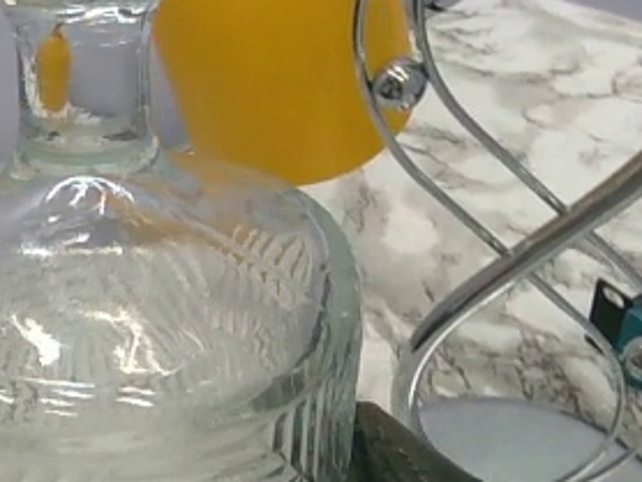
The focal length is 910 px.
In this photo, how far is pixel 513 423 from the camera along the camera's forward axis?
415 mm

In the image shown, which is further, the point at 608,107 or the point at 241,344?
the point at 608,107

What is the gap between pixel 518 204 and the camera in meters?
0.551

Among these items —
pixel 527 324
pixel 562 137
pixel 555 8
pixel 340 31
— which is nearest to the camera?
pixel 340 31

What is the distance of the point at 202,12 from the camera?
0.263m

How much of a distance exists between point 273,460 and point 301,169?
0.203 metres

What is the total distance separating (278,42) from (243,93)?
0.80 inches

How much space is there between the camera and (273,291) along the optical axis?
10.1 centimetres

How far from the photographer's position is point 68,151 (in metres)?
0.102

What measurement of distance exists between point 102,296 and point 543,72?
59.4cm

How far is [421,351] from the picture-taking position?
29.8cm

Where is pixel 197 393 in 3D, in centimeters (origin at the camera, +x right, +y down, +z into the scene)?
(-1.3, 1.6, 9.4)

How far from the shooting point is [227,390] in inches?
3.74

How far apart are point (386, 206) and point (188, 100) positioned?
280mm

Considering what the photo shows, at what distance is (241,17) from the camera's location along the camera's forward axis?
10.25 inches

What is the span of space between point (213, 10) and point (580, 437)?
0.250 m

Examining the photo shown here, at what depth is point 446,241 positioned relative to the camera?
533 mm

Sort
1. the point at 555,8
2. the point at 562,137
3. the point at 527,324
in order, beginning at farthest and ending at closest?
the point at 555,8 → the point at 562,137 → the point at 527,324

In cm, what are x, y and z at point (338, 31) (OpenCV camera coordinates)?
(0.4, -6.0, 26.8)

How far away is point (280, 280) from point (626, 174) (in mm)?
178

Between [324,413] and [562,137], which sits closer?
[324,413]

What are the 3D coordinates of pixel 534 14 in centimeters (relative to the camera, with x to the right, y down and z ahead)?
(15.2, -16.4, 71.1)

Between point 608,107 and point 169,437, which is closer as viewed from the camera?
point 169,437
